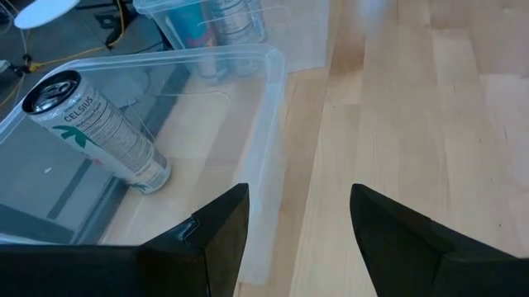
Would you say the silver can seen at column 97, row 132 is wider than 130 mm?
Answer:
No.
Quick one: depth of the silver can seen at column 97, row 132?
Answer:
0.252 m.
